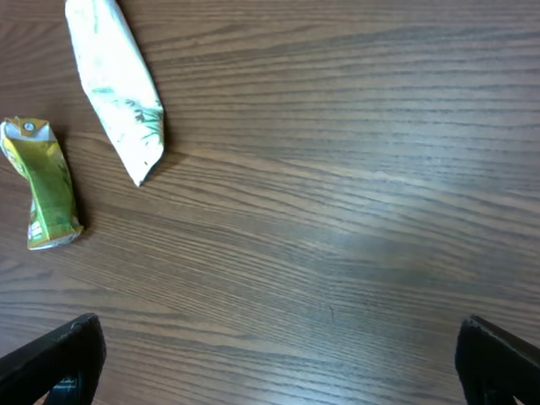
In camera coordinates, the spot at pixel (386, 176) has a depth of 0.295 meters.
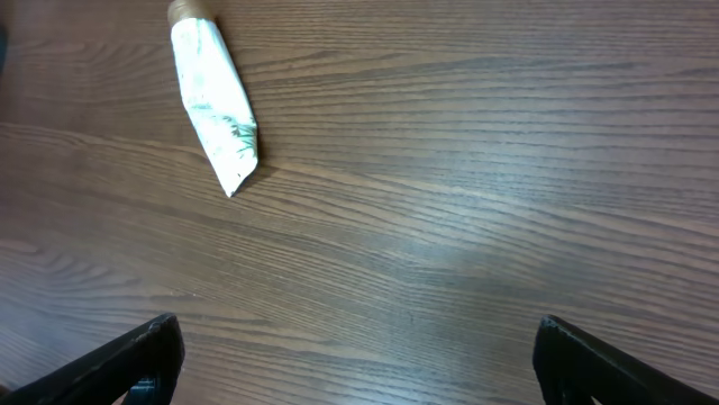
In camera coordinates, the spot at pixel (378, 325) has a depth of 0.338 meters.
